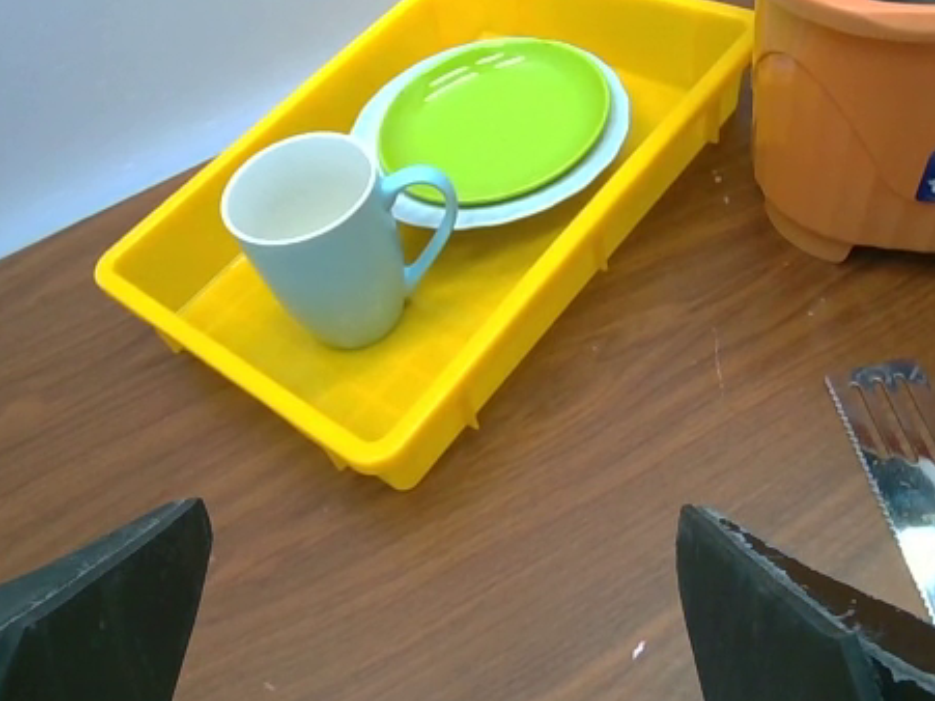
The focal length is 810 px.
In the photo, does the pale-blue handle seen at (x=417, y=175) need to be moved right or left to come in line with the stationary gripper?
right

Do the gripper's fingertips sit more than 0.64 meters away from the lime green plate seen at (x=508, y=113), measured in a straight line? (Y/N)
N

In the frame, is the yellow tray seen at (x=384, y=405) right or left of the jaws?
left

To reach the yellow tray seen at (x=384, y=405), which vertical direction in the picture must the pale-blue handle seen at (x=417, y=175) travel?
down

